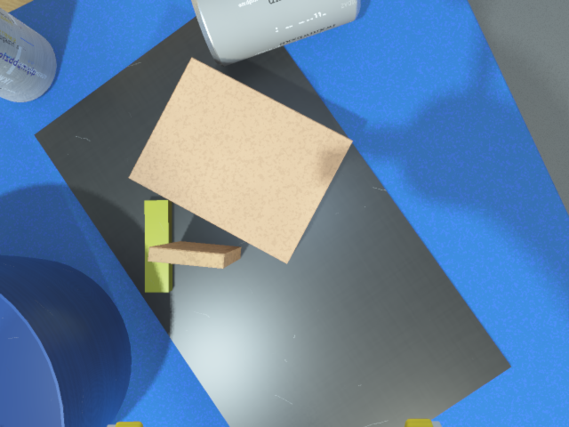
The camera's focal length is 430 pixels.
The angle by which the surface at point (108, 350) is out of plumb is 7 deg.
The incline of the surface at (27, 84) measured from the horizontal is 90 deg.
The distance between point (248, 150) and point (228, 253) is 78 mm.
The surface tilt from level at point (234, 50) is 71 deg.
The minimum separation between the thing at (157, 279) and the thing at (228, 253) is 7 mm.
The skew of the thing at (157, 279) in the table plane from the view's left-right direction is 90 deg.
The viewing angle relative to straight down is 4 deg.
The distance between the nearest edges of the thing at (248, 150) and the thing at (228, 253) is 13 mm.
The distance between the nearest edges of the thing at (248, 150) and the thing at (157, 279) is 6 mm.
